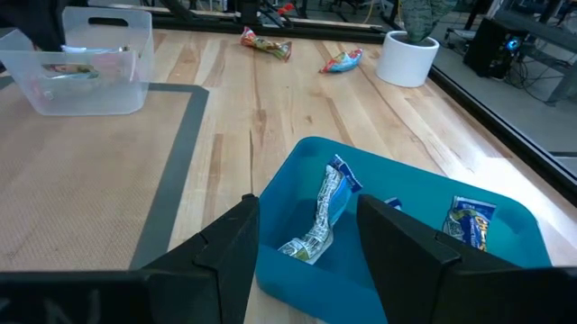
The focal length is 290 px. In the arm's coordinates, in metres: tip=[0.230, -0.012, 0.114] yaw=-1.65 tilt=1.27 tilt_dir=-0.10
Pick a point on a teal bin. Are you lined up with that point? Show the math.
Teal bin: at (327, 288)
Going straight down, the gripper lands: below the image
Error right in the image: about 0.020 m
Error up in the image: about 0.017 m
Image right, in the arm's axes = (cos(yaw), sin(yaw)) = (cos(-1.65), sin(-1.65)) = (-0.079, -0.997)
Image up, in the arm's axes = (-sin(yaw), cos(yaw)) = (0.997, -0.079)
Move = error right * image right + error up * image up = 0.020 * (-0.079, -0.997) + 0.017 * (0.997, -0.079) = (0.015, -0.021) m
Goal = tip + move = (0.230, -0.012) + (0.015, -0.021) = (0.245, -0.033) m
Length of the move = sqrt(0.015^2 + (-0.021)^2) = 0.026 m
Lined up (within 0.02 m)? 0.026 >= 0.02, so no
